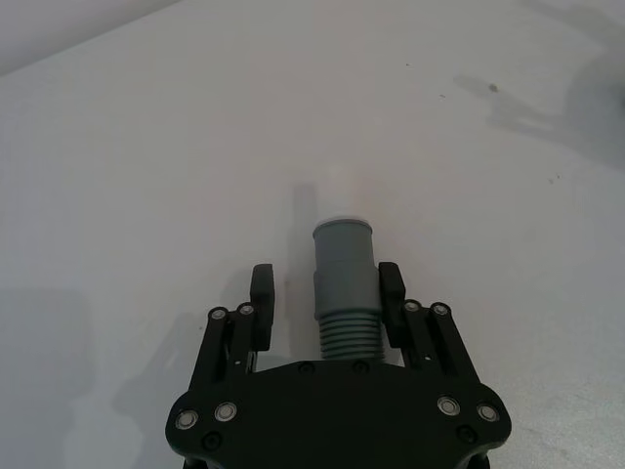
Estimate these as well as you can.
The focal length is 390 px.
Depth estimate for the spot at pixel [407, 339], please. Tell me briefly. 14 cm, roughly.
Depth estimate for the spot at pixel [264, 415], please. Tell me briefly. 10 cm, roughly.
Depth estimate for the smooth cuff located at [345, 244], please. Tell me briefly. 16 cm, roughly.
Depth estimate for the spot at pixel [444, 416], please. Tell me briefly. 10 cm, roughly.
